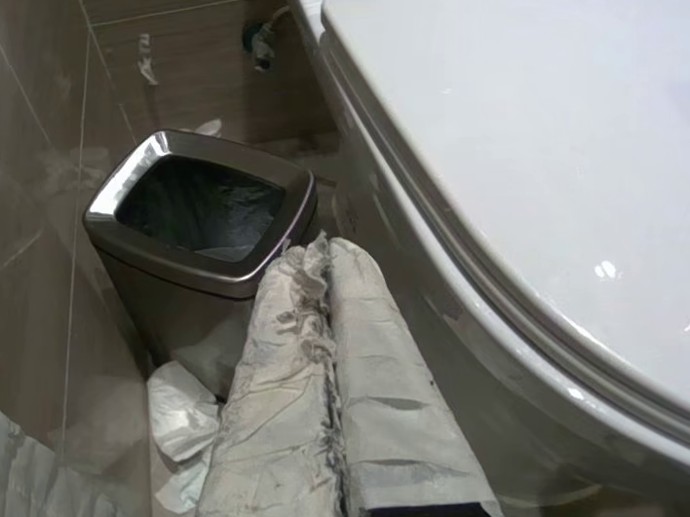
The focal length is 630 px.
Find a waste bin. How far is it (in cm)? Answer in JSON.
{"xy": [203, 204], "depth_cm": 80.0}
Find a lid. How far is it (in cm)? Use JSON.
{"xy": [619, 97], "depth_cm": 46.8}
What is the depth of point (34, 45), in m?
0.736
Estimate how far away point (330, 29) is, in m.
0.590
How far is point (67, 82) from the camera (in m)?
0.845
